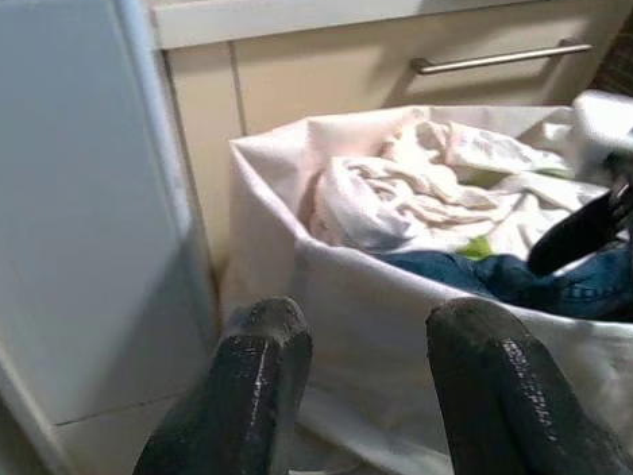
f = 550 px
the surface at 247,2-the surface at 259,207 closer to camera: the surface at 259,207
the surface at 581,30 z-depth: 64.0 cm
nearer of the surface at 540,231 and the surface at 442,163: the surface at 540,231
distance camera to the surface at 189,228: 37.8 cm
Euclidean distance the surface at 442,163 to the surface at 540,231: 11.3 cm
